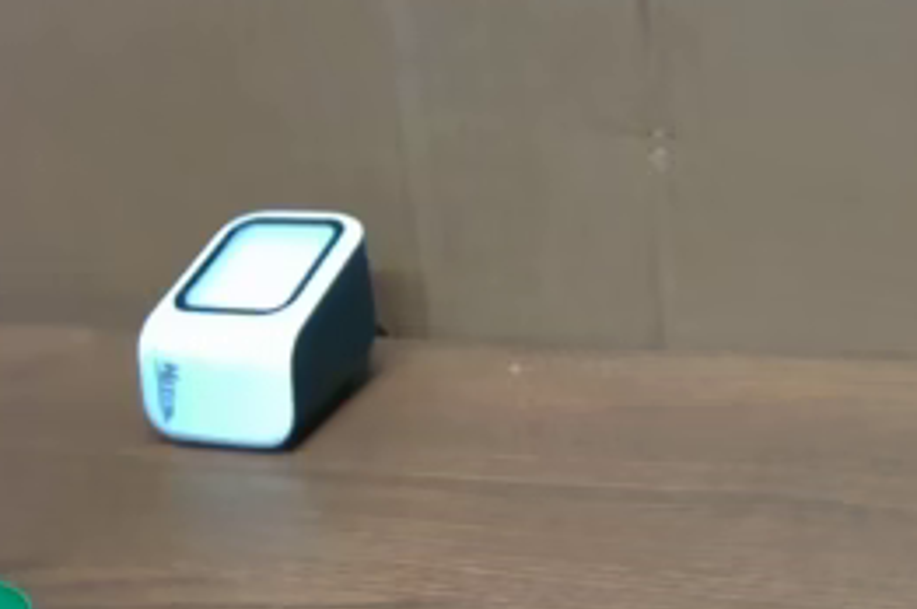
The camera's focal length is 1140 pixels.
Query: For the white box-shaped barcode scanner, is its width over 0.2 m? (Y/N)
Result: N
